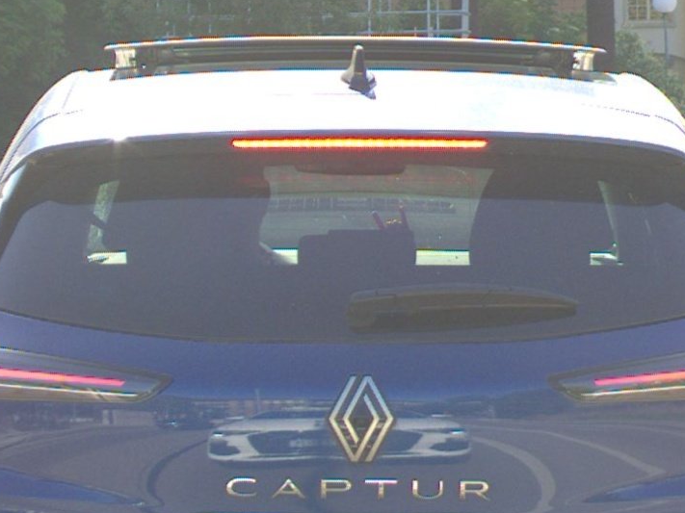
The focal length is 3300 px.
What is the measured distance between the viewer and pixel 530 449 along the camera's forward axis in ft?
16.0

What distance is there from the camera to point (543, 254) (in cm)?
505

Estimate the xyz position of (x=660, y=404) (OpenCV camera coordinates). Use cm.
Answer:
(48, 22, 496)

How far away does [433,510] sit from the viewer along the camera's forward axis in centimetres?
489

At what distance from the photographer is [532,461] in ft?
16.0

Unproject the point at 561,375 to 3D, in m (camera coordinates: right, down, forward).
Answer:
(0.32, 0.18, 4.87)

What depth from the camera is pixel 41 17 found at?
53591mm

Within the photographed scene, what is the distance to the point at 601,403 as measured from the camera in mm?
4915

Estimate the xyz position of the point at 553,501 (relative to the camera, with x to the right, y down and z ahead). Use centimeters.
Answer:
(31, 36, 488)

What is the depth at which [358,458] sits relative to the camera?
192 inches

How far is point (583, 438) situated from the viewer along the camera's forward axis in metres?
4.94

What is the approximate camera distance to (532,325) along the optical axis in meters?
4.82
